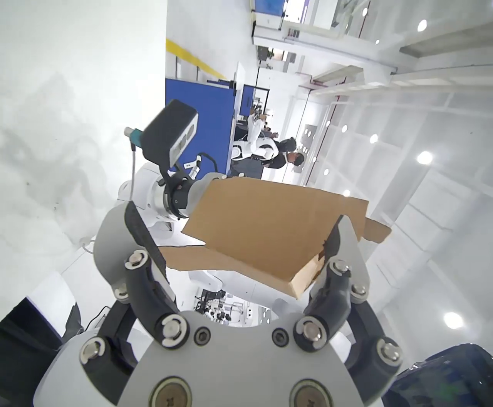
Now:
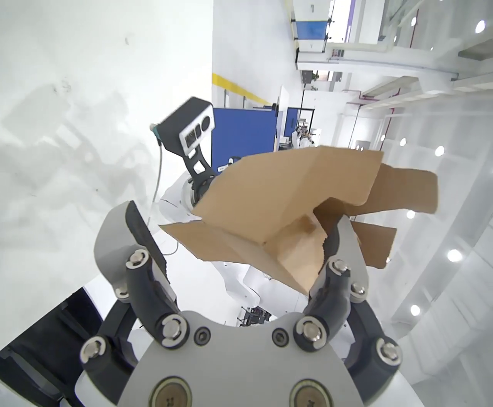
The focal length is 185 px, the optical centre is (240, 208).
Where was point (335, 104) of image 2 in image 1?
[288, 86]
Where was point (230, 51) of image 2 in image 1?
[182, 14]
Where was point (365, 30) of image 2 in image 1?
[320, 13]
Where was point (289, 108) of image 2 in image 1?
[244, 86]
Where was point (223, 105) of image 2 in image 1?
[174, 75]
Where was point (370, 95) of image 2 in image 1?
[320, 80]
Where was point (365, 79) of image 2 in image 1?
[316, 63]
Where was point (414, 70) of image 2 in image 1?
[360, 60]
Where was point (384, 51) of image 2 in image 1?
[336, 38]
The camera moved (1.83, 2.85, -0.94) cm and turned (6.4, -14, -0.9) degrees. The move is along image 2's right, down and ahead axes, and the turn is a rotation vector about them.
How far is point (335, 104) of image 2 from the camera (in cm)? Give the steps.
Match in image 1: (288, 86)
Lens distortion: small
Without the rotation = (288, 86) rotated by (-6.4, 14, 0.9) degrees = (337, 105)
Disparity in x = 337 - 335 = 2 px, too small to triangulate
Estimated depth ≈ 674.8 cm
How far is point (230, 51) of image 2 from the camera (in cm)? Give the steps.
Match in image 1: (182, 14)
Lens distortion: too large to triangulate
Estimated depth ≈ 204.4 cm
